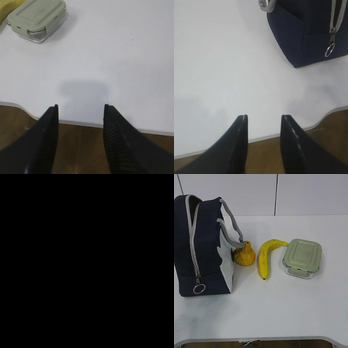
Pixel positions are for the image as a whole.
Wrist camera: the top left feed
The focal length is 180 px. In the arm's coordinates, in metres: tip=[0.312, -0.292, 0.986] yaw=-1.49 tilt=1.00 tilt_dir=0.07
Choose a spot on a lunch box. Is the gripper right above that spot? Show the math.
Lunch box: pixel (36, 17)
Spot straight below the gripper: (76, 163)
Error right in the image ~ -0.093 m
Error up in the image ~ 0.308 m
Image right, in the arm's axes = (cos(yaw), sin(yaw)) = (cos(-1.49), sin(-1.49)) = (0.081, -0.997)
Image up, in the arm's axes = (-sin(yaw), cos(yaw)) = (0.997, 0.081)
Move = error right * image right + error up * image up = -0.093 * (0.081, -0.997) + 0.308 * (0.997, 0.081) = (0.300, 0.118) m
Target = tip + move = (0.312, -0.292) + (0.300, 0.118) = (0.612, -0.174) m
Distance to move = sqrt(0.300**2 + 0.118**2) = 0.322 m
Lined up (within 0.02 m)? 0.322 >= 0.02, so no
